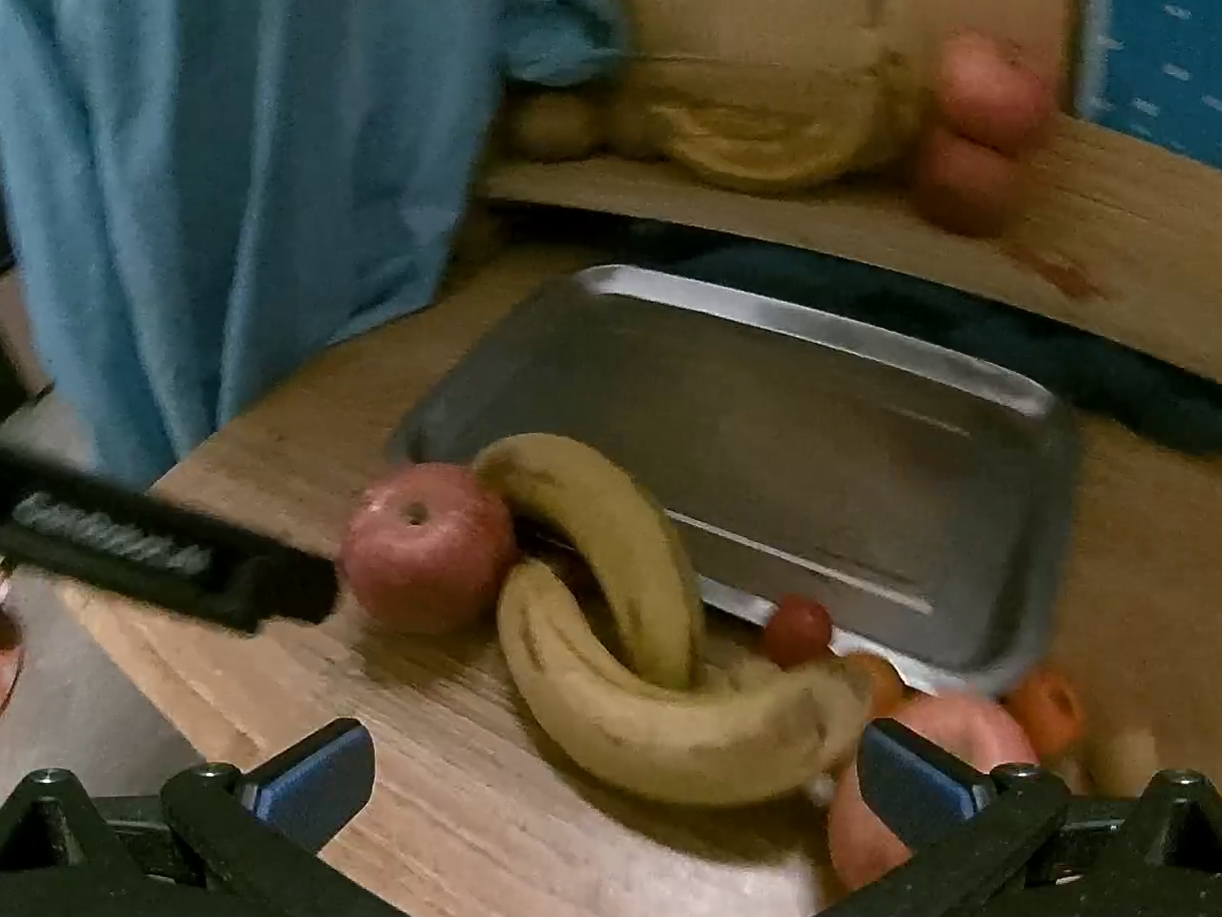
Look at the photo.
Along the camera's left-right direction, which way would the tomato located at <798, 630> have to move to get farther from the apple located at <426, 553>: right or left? Right
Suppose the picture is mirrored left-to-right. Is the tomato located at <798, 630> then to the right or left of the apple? Left
